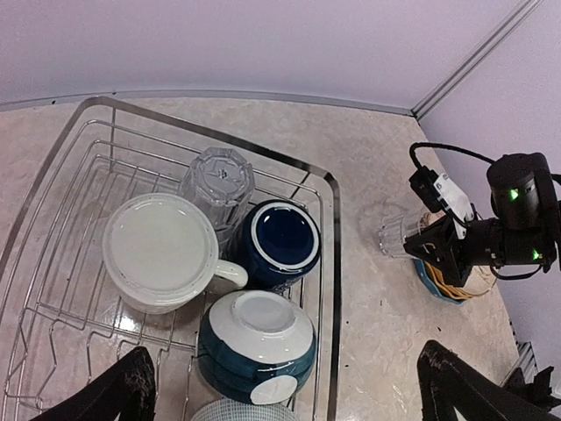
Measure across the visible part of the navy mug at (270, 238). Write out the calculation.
Physical span: about 7.9 cm
Opposite edges: (252, 210), (297, 280)
Span in pixels = sqrt((297 - 252)^2 + (280 - 210)^2) = 83 px
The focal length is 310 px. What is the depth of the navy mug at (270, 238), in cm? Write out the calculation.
Distance = focal length * physical span / span in pixels = 310 * 7.9 / 83 = 29.5 cm
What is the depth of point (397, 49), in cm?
56.5
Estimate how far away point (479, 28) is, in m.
0.54
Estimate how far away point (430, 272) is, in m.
0.48
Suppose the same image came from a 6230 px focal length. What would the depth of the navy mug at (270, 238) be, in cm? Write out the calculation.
Distance = focal length * physical span / span in pixels = 6230 * 7.9 / 83 = 593.0 cm
